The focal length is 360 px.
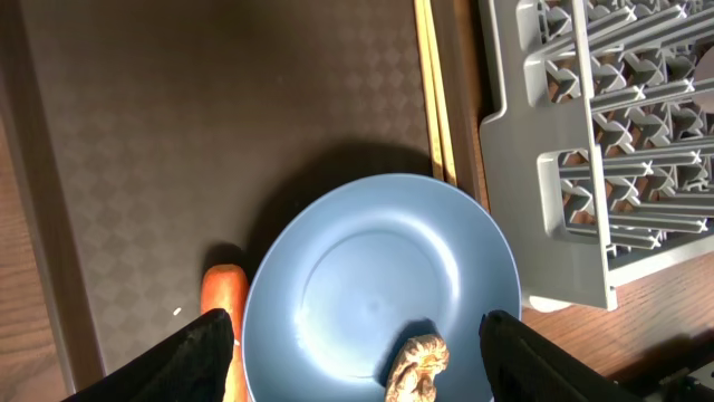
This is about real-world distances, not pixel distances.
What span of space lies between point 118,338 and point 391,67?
268 millimetres

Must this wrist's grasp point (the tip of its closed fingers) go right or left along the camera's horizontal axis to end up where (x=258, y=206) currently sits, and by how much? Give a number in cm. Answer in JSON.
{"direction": "left", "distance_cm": 7.0}

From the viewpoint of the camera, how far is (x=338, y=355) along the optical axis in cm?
27.3

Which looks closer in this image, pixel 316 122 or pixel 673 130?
pixel 316 122

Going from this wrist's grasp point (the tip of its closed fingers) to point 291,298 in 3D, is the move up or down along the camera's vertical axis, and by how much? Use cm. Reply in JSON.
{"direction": "down", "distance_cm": 3.5}

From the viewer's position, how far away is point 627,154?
0.346 metres

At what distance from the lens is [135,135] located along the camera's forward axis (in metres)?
0.229

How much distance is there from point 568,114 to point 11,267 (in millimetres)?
355

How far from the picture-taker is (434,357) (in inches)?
10.97

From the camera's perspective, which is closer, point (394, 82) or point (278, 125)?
point (278, 125)

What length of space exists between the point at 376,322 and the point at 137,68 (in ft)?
0.794

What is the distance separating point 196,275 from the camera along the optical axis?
9.55 inches

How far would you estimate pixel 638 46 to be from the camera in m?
0.348

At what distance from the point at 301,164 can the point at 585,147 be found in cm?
18.8

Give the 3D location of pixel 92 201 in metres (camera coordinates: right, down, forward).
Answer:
(-0.166, 0.000, 0.223)

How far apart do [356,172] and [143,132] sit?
145mm

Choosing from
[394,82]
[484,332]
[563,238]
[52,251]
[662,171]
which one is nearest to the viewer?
[484,332]

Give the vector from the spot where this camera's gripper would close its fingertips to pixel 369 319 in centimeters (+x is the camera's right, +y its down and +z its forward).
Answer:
(0.9, 5.8, 18.5)

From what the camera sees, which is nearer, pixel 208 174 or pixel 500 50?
pixel 208 174

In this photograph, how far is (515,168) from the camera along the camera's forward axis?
28.1 centimetres

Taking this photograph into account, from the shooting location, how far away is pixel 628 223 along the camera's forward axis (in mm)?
327

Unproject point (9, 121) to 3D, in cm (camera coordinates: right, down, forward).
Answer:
(-20.5, -4.7, 21.0)

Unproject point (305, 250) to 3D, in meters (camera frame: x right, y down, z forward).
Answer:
(-0.038, 0.033, 0.249)

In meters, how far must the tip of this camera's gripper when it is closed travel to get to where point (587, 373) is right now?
0.053

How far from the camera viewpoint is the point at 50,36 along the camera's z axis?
21.4 centimetres

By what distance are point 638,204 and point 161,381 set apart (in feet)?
1.423

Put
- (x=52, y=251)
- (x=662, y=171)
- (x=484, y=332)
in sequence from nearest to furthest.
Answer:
(x=484, y=332)
(x=52, y=251)
(x=662, y=171)
